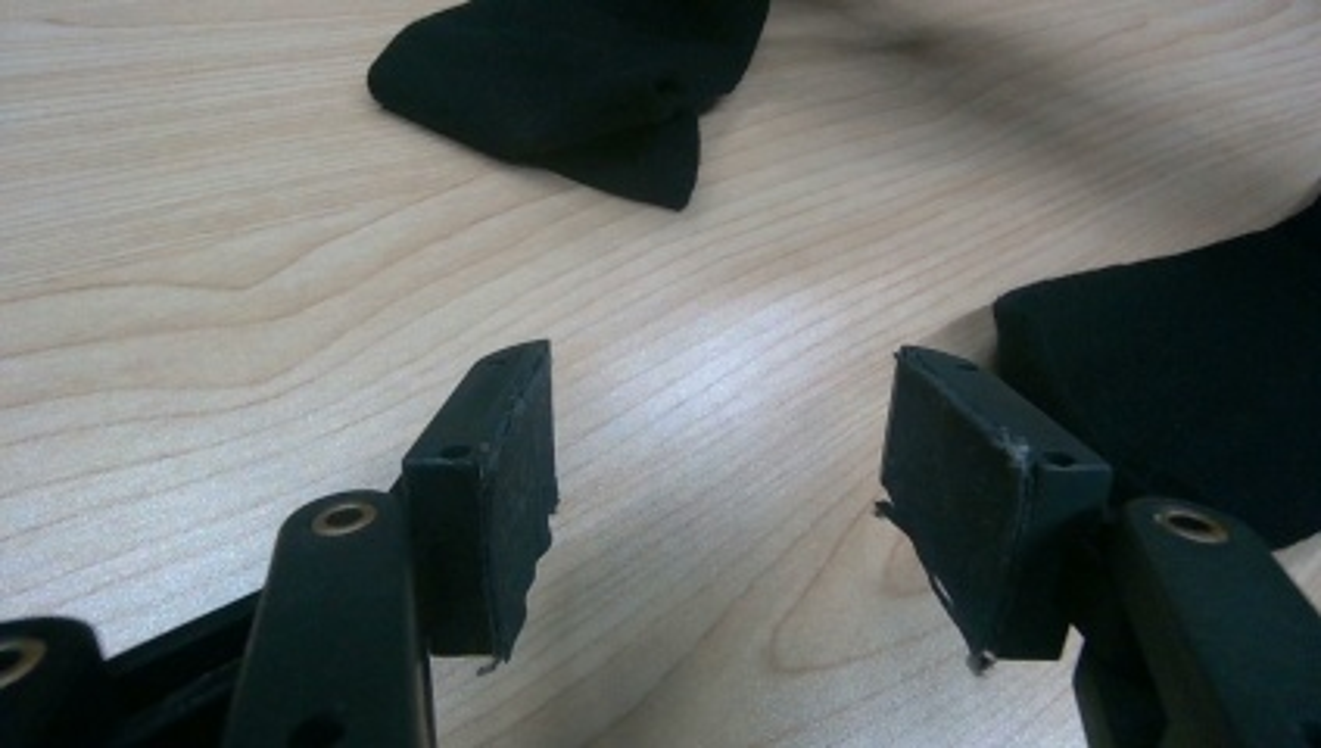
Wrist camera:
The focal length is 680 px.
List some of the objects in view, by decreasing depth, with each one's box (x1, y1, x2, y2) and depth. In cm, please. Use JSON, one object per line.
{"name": "black cloth", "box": [994, 199, 1321, 545], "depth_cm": 17.1}
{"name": "black cloth", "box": [368, 0, 770, 209], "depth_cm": 16.3}

